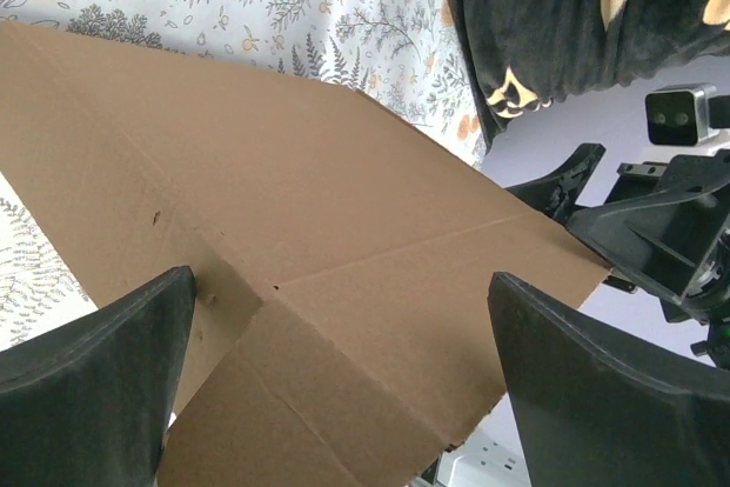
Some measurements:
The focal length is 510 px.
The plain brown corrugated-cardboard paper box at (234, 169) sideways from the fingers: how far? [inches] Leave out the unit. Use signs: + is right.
-1.6

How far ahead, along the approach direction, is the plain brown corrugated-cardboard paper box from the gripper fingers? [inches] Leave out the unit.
1.8

